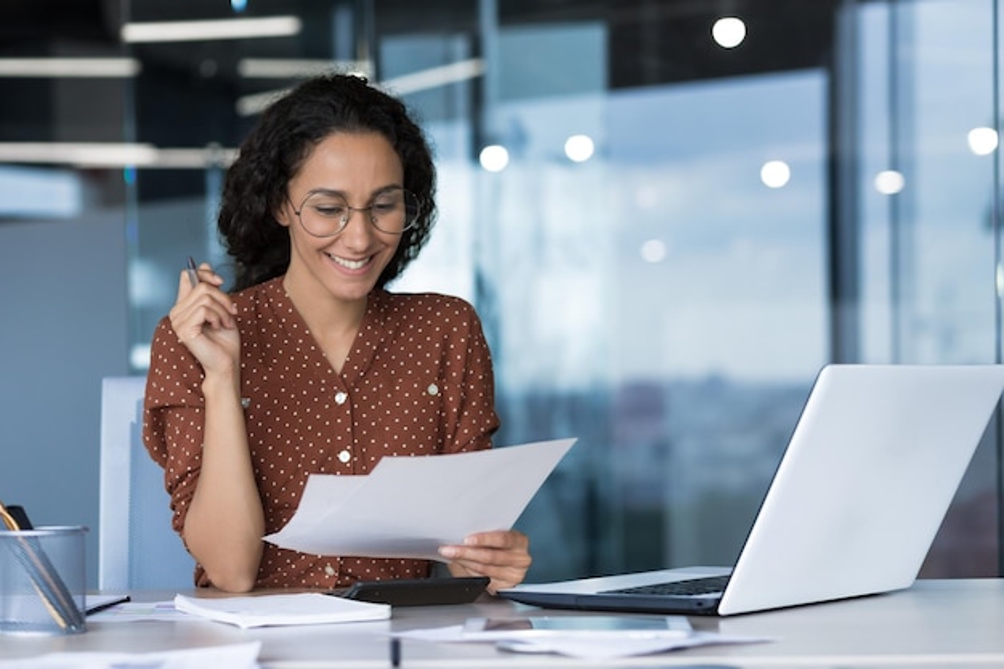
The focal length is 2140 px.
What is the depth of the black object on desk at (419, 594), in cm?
202.1
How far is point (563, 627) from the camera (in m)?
1.81
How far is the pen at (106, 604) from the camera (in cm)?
202.0
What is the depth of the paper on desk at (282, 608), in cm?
192.8
